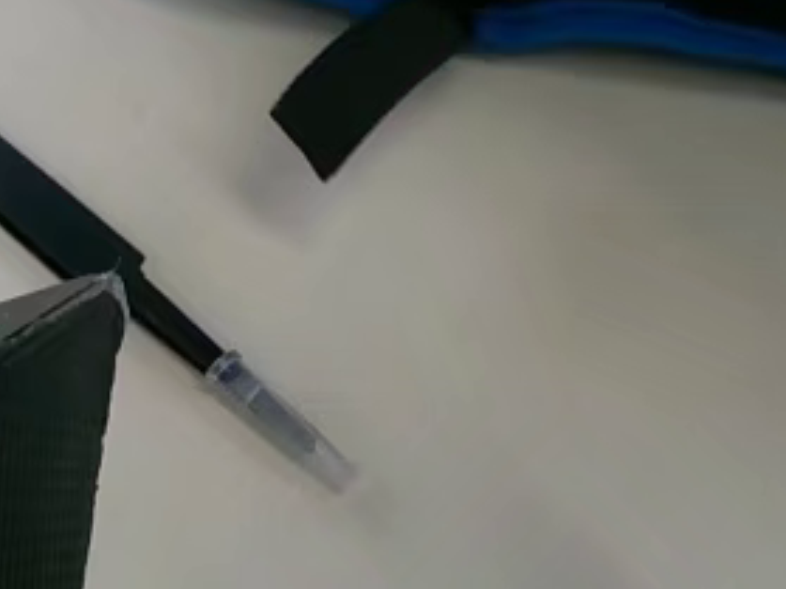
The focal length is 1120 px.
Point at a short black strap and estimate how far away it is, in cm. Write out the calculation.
Location: (359, 80)
Endpoints: (335, 39), (398, 103)
Size in pixels = sqrt((398 - 335)^2 + (103 - 39)^2) = 90 px
Real size: about 1.6 cm
Depth = focal length * real size / size in pixels = 1120 * 1.6 / 90 = 19.9 cm
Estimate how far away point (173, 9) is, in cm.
20.2
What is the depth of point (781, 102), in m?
0.221
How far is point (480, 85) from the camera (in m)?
0.207
